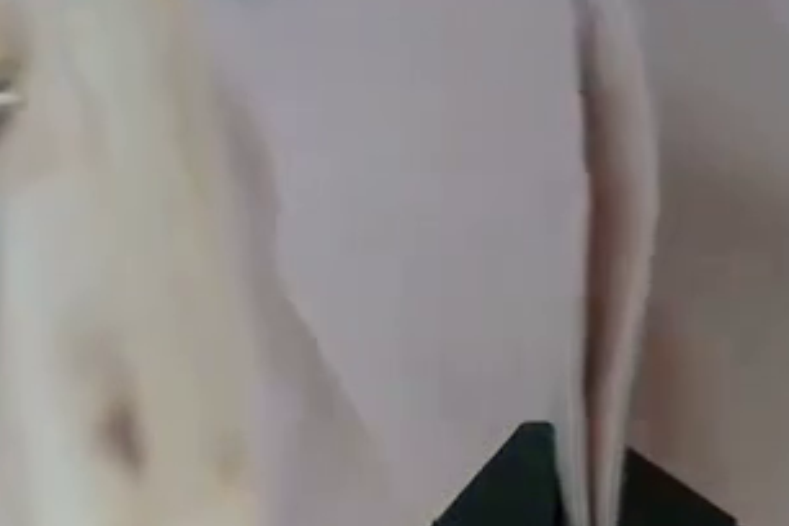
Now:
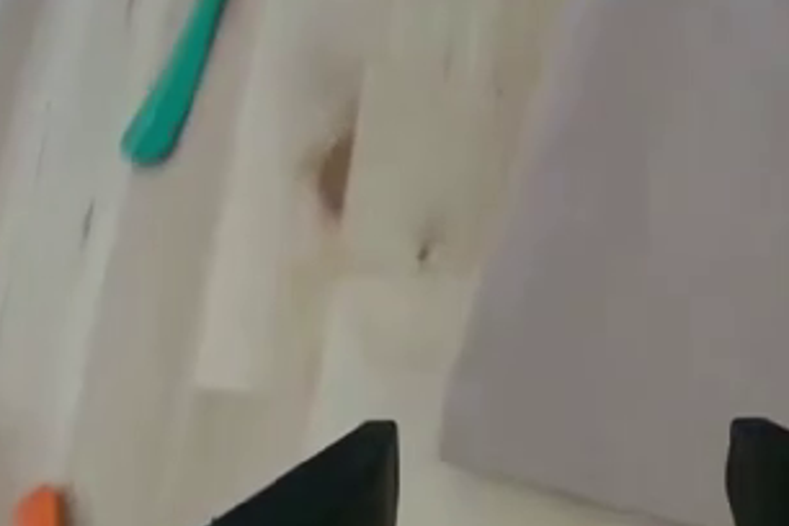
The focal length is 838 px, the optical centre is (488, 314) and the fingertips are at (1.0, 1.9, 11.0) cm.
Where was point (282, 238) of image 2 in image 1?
[98, 512]
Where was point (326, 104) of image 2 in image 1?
[92, 377]
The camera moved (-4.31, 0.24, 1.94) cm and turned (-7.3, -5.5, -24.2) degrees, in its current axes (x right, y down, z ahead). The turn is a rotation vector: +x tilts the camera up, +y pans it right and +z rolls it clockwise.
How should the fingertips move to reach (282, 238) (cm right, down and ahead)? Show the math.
In image 1: (98, 512)
Lens distortion: small
With the camera's turn undone = (98, 512) rotated by (7.3, 5.5, 24.2) degrees = (171, 248)
Parallax in x = 171 - 282 = -111 px
Pixels from centre = 171 - 488 = -317 px
Depth = (focal length × move right - pixels from centre × move ahead) / parallax = (838 × (-4.31) - (-317) × 1.94) / (-111) = (-3611.78 - (-614.98)) / (-111) = -2996.8 / (-111) = 27.0 cm
Right of the camera = (x - centre x) × depth / focal length = (282 - 488) × 27.0 / 838 = -6.6 cm
Down from the camera = (y - centre y) × depth / focal length = (238 - 314) × 27.0 / 838 = -2.4 cm
Offset = (right, down, depth) - fingertips = (-6.6, -2.4, 27.0) - (1.0, 1.9, 11.0) = (-7.6, -4.3, 16.0) cm
Would the fingertips close on that exact spot? no
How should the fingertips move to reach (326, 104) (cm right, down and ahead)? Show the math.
In image 1: (92, 377)
Lens distortion: small
With the camera's turn undone = (92, 377) rotated by (7.3, 5.5, 24.2) degrees = (211, 126)
Parallax in x = 211 - 326 = -115 px
Pixels from centre = 211 - 488 = -277 px
Depth = (focal length × move right - pixels from centre × move ahead) / parallax = (838 × (-4.31) - (-277) × 1.94) / (-115) = (-3611.78 - (-537.38)) / (-115) = -3074.4 / (-115) = 26.7 cm
Right of the camera = (x - centre x) × depth / focal length = (326 - 488) × 26.7 / 838 = -5.2 cm
Down from the camera = (y - centre y) × depth / focal length = (104 - 314) × 26.7 / 838 = -6.7 cm
Offset = (right, down, depth) - fingertips = (-5.2, -6.7, 26.7) - (1.0, 1.9, 11.0) = (-6.2, -8.6, 15.7) cm
Would the fingertips close on that exact spot? no
